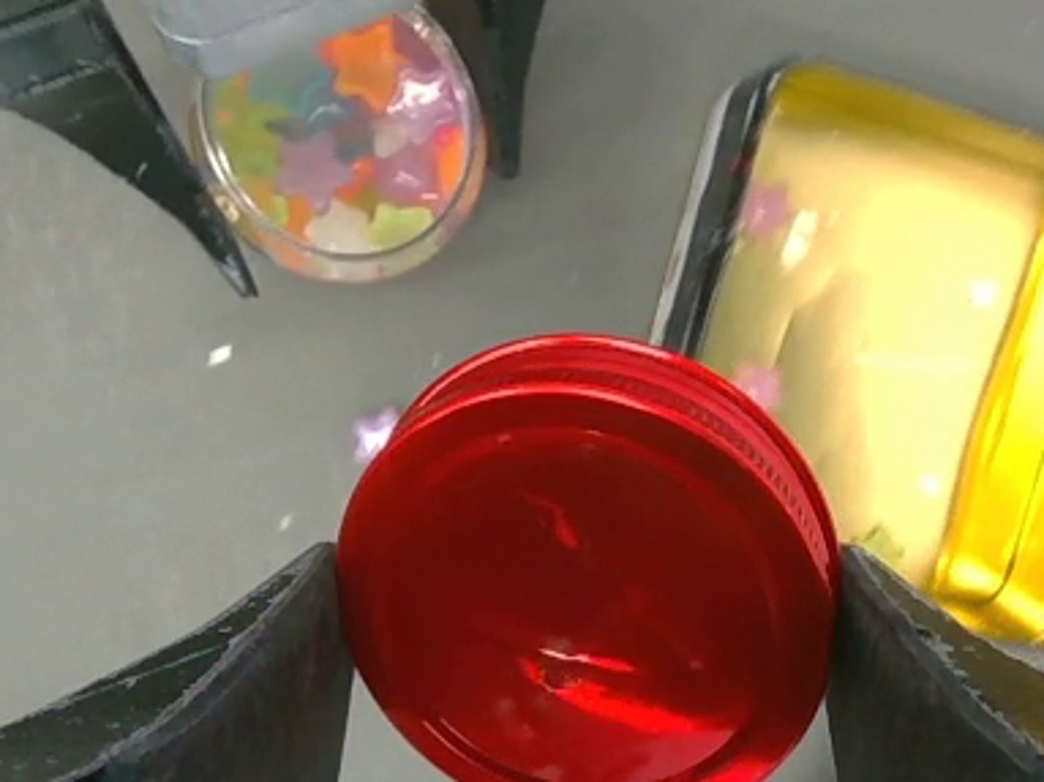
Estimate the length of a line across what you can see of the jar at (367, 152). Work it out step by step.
True size ≈ 6.6 cm
Opposite edges: (222, 200), (481, 116)
Size in the image = √((481 - 222)² + (200 - 116)²) = 272 px
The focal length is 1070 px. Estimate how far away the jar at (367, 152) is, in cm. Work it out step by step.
Distance from the camera = focal length × true size / size in the image = 1070 × 6.6 / 272 = 26.0 cm
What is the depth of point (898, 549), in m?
0.422
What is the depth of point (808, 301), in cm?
39.5
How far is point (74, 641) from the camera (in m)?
0.365
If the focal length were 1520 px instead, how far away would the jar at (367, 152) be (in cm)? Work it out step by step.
Distance from the camera = focal length × true size / size in the image = 1520 × 6.6 / 272 = 36.9 cm
